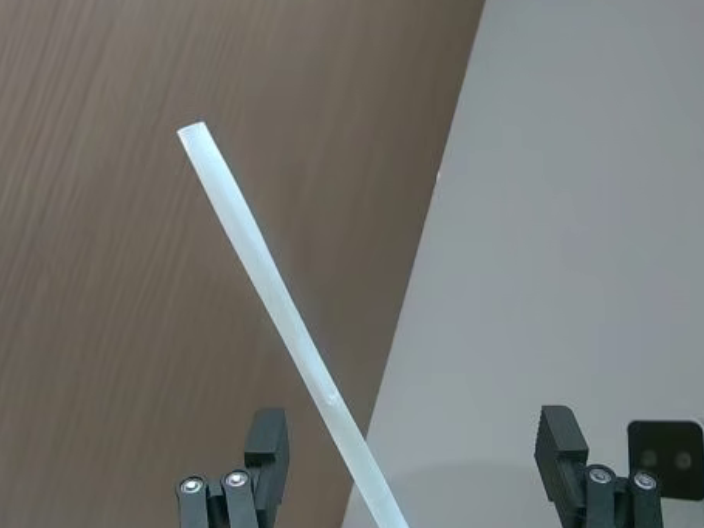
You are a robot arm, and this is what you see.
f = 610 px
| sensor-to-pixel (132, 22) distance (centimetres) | 43.9 |
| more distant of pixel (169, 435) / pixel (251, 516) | pixel (169, 435) |
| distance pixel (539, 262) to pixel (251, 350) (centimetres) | 41.1 |
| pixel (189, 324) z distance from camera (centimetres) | 54.1 |
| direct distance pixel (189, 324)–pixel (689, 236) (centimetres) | 58.9 |
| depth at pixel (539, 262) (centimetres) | 80.8 |
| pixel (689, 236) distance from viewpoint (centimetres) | 71.9 |
